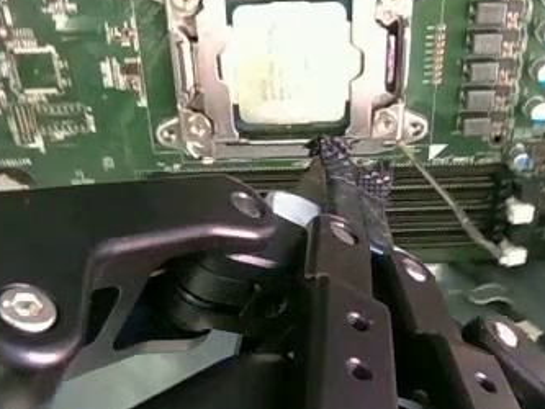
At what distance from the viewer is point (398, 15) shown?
0.736 ft

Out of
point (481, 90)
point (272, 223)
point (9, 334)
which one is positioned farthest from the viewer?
point (481, 90)

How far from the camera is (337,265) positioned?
108 mm

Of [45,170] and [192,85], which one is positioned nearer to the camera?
[192,85]

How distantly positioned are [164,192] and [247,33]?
131 mm

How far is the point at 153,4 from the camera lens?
0.744ft

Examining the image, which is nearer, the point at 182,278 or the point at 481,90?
the point at 182,278

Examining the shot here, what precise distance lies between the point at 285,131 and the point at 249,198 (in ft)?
0.434

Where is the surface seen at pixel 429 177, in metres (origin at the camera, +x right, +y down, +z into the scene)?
(0.062, -0.010, 0.255)

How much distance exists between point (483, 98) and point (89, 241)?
0.185 m

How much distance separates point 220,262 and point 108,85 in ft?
0.505

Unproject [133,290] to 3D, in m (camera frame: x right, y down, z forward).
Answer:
(-0.021, 0.013, 0.097)

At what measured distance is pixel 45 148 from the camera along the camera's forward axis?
255 millimetres

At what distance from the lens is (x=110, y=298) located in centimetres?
9.6

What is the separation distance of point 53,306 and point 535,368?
7.8 centimetres

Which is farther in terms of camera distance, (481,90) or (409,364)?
(481,90)

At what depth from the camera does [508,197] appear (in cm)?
24.9

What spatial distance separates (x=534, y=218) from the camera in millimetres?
263

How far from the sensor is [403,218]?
0.265m

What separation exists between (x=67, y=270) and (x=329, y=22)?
0.164 metres

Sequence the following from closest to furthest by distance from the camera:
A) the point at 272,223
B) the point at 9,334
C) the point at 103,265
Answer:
the point at 9,334 < the point at 103,265 < the point at 272,223

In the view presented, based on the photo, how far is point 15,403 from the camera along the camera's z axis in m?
0.069

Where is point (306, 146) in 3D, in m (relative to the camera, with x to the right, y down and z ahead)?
(0.013, -0.022, 0.246)
